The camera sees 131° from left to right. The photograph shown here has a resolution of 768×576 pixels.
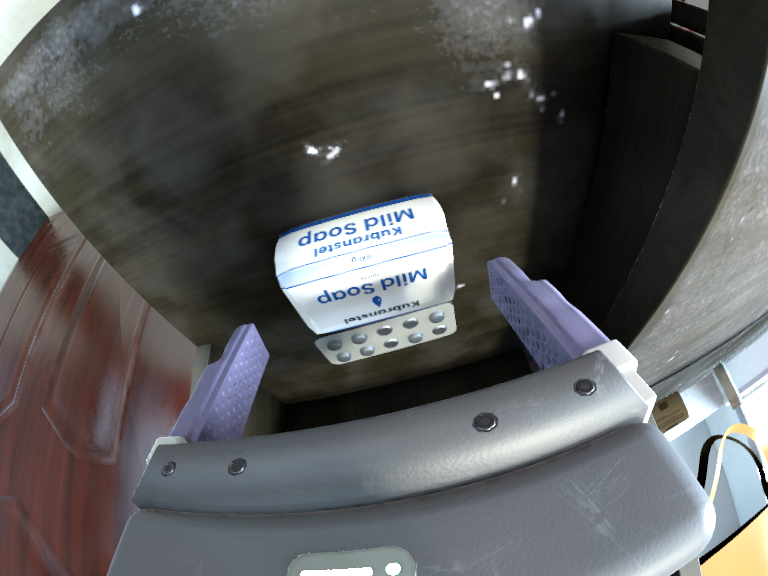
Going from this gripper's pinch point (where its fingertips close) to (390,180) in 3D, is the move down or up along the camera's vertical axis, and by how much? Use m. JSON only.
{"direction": "up", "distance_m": 0.066}

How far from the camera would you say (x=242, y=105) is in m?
0.124

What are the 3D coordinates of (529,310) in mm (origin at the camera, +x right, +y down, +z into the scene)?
(48, 7, 105)

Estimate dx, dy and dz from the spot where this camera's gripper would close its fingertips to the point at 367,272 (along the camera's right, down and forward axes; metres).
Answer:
(-0.003, -0.019, 0.017)

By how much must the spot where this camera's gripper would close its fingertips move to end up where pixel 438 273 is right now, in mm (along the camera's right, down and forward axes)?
(35, -19, 27)

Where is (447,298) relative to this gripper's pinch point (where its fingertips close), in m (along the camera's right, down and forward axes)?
(0.044, -0.004, 0.046)

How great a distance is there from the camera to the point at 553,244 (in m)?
0.227

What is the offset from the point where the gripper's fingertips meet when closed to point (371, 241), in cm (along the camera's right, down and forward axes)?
(0.0, -3.3, 0.8)

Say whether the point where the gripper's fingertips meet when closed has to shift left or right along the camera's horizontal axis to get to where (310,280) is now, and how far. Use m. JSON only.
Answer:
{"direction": "left", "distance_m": 0.031}

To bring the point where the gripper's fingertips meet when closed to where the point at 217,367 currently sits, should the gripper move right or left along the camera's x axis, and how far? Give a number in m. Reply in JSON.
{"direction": "left", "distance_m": 0.060}

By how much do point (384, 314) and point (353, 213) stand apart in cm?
6.3

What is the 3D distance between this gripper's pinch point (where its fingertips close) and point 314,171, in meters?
0.074

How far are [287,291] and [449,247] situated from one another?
8.7 cm

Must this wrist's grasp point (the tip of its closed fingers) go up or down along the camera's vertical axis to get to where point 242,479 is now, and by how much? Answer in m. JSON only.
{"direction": "down", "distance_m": 0.027}

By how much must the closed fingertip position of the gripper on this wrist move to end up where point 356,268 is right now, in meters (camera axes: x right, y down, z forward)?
(-0.008, -0.020, 0.014)

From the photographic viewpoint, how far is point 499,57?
12.2cm

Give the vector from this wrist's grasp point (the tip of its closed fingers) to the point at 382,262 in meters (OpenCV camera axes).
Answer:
(0.005, -0.023, 0.014)

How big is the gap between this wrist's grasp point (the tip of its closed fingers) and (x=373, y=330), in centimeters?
12.2

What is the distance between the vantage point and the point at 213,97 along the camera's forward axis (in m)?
0.117

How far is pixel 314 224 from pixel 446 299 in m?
0.088
